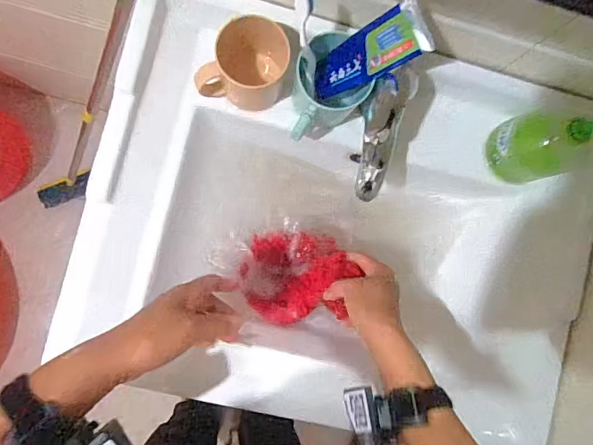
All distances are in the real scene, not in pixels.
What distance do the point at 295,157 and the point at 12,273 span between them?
103.4 centimetres

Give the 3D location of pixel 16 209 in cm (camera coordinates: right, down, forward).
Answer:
(-74.8, -3.4, 122.5)

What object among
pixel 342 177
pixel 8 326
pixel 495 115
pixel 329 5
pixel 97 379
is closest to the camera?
pixel 97 379

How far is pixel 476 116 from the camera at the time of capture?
0.592m

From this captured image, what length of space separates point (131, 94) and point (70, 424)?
13.59 inches

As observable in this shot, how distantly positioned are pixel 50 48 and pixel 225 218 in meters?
0.954

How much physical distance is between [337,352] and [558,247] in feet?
1.069

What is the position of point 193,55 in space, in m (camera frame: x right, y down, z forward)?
(-0.127, -0.207, 0.563)

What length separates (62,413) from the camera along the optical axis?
0.341 meters

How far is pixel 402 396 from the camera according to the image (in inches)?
17.04

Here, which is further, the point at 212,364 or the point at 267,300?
the point at 267,300

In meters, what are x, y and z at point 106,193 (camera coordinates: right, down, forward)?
(-0.217, -0.033, 0.521)

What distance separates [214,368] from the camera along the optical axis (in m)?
0.543

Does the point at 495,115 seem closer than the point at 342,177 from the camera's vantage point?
Yes

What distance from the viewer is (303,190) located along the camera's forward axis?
2.148 ft

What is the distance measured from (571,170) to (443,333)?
27.5cm

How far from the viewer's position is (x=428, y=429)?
41.4cm

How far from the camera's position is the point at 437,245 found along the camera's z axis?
25.77 inches

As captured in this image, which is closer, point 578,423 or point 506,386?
point 578,423

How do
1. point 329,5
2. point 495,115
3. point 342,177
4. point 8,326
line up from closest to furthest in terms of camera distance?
point 329,5
point 495,115
point 342,177
point 8,326

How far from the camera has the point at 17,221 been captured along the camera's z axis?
1.234 metres

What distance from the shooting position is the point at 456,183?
635 mm

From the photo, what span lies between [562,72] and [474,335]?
355 mm
